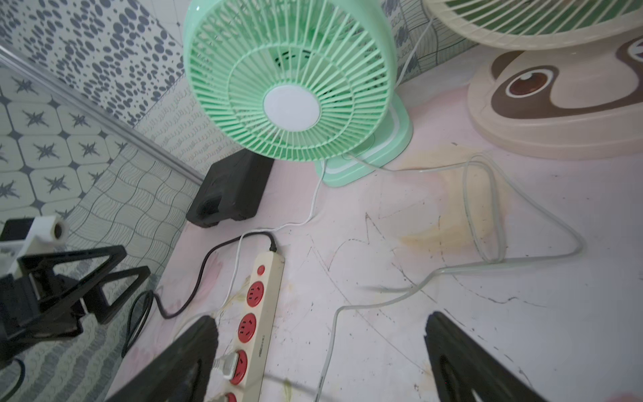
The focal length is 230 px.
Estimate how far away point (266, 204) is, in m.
0.539
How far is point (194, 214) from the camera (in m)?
0.607
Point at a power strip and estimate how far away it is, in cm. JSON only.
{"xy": [253, 332], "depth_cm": 33.1}
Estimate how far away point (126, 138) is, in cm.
74.2
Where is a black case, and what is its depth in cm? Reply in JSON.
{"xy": [231, 191], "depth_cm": 53.9}
